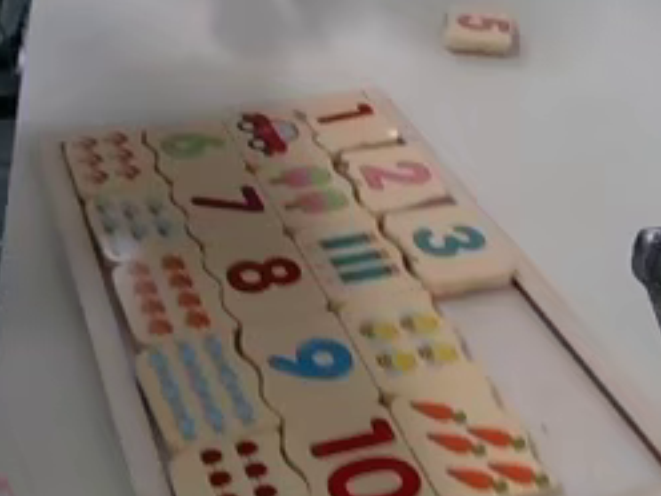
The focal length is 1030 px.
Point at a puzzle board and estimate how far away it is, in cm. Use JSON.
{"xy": [366, 406], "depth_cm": 25.1}
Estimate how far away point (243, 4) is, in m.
0.456
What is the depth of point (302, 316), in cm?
27.8
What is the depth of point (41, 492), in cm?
24.0
